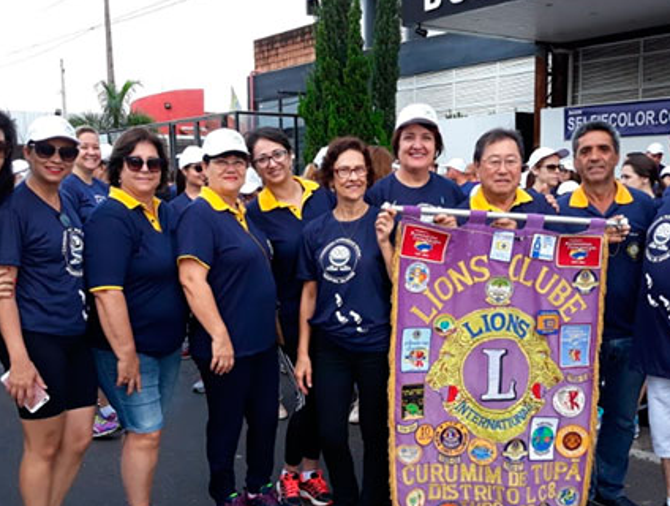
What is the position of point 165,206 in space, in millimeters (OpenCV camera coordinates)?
(-839, -229, 3541)

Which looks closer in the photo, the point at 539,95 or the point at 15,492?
the point at 15,492

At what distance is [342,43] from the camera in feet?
52.6

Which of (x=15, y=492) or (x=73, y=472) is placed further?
(x=15, y=492)

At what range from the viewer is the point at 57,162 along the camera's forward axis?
10.1 ft

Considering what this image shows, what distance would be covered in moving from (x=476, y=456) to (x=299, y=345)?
3.40 feet

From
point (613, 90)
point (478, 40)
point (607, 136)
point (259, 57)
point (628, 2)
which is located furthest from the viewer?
point (259, 57)

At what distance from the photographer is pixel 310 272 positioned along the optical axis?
3547 mm

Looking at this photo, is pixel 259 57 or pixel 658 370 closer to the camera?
pixel 658 370

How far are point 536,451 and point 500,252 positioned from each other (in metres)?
1.00

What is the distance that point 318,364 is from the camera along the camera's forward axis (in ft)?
11.6

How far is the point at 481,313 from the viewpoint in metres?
3.43

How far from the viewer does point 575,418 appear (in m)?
3.50

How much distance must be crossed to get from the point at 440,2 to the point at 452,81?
5929 mm

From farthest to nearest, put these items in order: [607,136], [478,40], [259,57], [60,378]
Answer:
[259,57] > [478,40] > [607,136] > [60,378]

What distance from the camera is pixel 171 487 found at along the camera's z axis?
165 inches

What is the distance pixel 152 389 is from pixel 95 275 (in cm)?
63

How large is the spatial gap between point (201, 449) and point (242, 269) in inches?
78.3

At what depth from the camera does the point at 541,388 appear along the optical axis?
3472 millimetres

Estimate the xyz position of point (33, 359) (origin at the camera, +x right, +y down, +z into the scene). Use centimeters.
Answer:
(-128, 45, 301)

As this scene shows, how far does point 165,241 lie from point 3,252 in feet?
2.31

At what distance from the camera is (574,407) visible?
3498 mm

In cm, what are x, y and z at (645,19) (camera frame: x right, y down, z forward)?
(541, -406, 1283)
